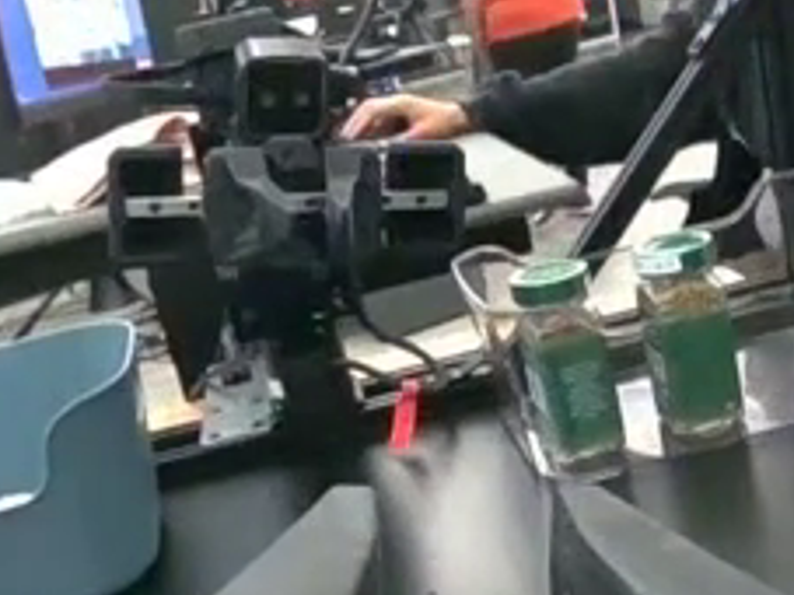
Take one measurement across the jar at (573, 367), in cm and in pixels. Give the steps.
Physical size ≈ 4.7 cm
Endpoints: (526, 377), (608, 361)
Apparent size = √((608 - 526)² + (377 - 361)²) = 84 px
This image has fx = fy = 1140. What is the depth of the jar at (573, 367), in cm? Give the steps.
Depth = focal length × physical size / apparent size = 1140 × 4.7 / 84 = 63.8 cm
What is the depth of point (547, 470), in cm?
64.2
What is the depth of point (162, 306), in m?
1.097
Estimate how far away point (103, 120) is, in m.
1.281
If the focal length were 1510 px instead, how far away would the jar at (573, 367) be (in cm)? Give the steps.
Depth = focal length × physical size / apparent size = 1510 × 4.7 / 84 = 84.5 cm
